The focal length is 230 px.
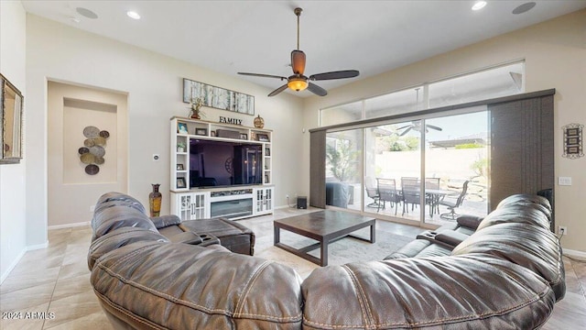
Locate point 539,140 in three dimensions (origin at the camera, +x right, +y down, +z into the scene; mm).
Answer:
(3573, -351, 3312)

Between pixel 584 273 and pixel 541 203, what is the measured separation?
1823 millimetres

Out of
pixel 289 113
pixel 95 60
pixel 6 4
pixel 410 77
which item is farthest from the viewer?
pixel 289 113

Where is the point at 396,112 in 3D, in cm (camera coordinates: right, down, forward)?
(225, -114, 496)

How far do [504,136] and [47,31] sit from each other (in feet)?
23.5

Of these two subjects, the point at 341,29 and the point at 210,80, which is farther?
the point at 210,80

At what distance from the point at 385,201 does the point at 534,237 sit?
178 inches

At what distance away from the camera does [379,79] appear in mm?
5227

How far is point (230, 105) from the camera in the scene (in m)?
5.35

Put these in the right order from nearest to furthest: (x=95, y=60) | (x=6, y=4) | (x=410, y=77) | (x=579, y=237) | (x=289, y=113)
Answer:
(x=6, y=4), (x=579, y=237), (x=95, y=60), (x=410, y=77), (x=289, y=113)

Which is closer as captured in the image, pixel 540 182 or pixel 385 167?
pixel 540 182

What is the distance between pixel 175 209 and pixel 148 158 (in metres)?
1.09

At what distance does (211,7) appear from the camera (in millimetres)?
3111

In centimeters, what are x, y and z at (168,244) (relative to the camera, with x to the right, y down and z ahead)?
(-44, 28, 81)

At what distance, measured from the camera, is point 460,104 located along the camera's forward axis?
405 cm

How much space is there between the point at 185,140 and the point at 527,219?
16.0ft

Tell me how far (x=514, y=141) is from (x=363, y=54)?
9.24 ft

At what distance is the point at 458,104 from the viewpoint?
4.07 m

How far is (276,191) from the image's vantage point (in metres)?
6.34

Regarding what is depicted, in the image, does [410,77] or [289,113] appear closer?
[410,77]

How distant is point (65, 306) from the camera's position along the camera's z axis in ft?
6.49

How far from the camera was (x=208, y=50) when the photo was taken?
4.26m

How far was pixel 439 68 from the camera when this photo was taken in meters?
4.36
